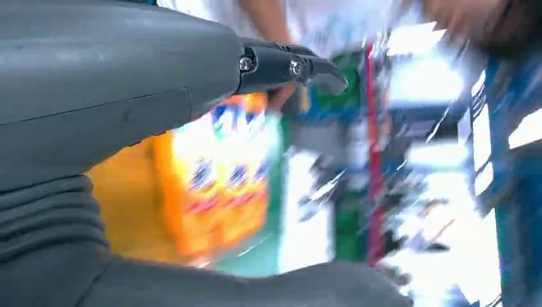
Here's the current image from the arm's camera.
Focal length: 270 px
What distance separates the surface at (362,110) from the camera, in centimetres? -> 231.3 centimetres
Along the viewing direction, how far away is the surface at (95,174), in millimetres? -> 303 millimetres
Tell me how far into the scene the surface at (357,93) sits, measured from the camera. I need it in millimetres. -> 2314 millimetres
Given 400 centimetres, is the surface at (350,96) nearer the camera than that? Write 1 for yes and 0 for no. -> 1
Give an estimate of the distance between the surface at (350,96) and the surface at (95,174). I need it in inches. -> 89.2 inches
